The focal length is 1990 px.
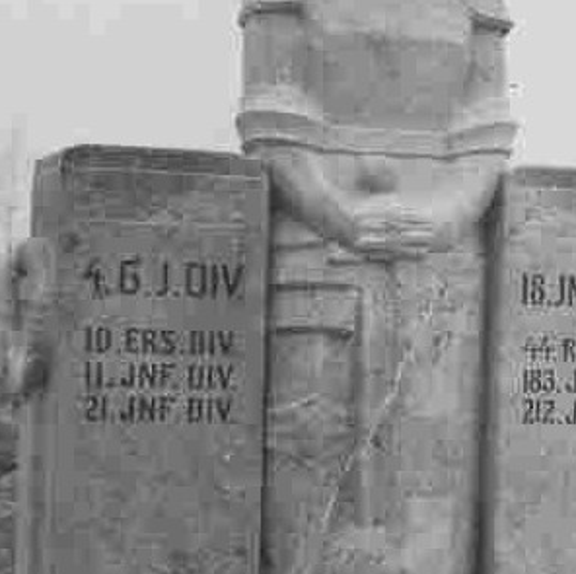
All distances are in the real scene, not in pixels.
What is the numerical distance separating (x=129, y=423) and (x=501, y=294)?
1.49 m

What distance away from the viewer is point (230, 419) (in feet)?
23.3

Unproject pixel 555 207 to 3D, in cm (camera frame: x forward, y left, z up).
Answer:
(749, -101, 30)

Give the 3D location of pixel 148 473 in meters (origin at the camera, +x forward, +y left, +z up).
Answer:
(7.00, 0.49, -0.66)

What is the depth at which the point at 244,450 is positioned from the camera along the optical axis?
712 cm

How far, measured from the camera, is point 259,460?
716cm

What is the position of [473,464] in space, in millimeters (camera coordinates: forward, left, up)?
(7502, -704, -671)

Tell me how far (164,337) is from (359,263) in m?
0.78

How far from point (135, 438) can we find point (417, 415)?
109cm

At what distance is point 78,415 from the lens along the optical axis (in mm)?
6950

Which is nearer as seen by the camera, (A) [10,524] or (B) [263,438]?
(B) [263,438]

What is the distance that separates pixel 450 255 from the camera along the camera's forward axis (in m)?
7.45

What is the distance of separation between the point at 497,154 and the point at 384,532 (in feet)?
4.82

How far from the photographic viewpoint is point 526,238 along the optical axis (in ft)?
24.5

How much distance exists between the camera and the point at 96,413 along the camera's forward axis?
697 centimetres

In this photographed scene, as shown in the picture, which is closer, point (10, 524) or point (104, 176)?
point (104, 176)

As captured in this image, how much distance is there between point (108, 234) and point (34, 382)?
583mm

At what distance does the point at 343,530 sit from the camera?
7.28 m

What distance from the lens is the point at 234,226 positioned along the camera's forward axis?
7.15 meters

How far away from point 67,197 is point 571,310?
1953 millimetres
